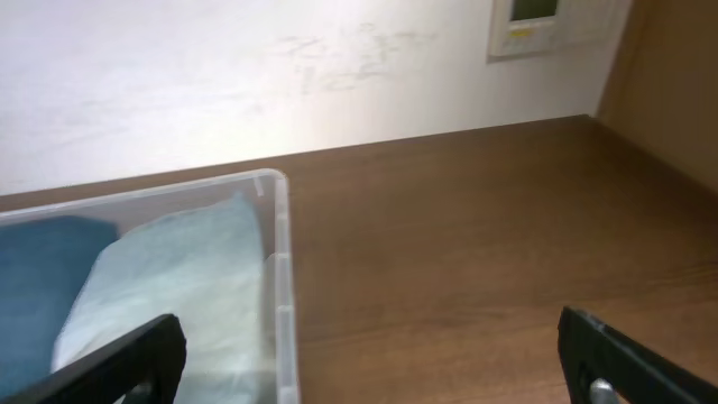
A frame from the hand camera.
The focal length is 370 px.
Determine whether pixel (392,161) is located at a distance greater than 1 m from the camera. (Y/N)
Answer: N
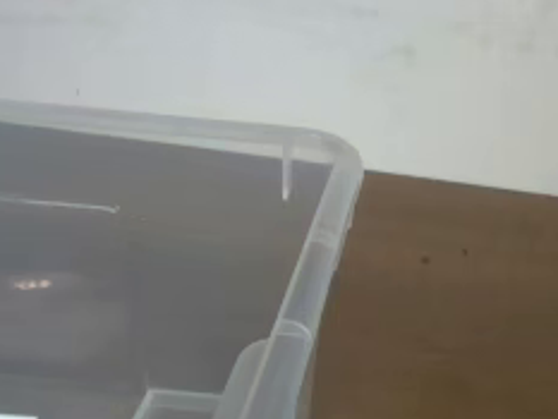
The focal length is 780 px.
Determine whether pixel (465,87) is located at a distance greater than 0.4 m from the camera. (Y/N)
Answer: Y
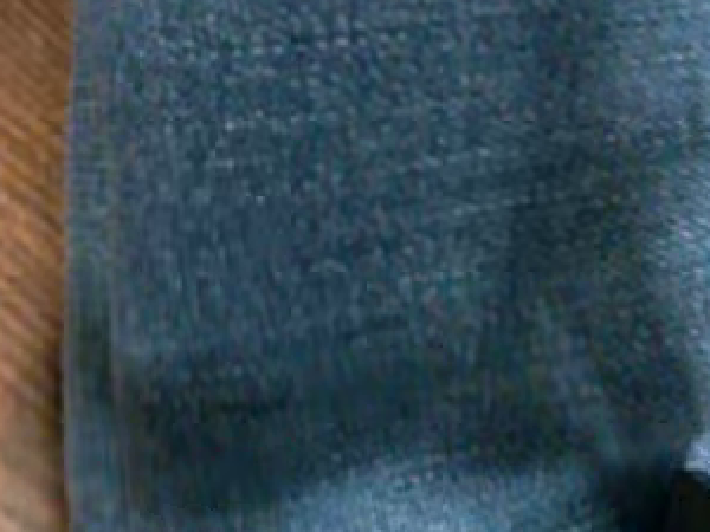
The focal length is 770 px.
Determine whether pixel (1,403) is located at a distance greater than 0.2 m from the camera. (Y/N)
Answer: N
